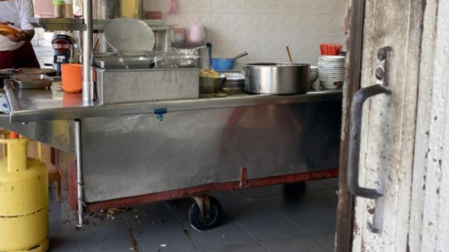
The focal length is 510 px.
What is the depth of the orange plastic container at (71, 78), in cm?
309.0
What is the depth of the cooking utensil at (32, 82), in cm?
334.0
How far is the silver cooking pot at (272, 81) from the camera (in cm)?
312.5
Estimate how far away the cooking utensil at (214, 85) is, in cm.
314.8
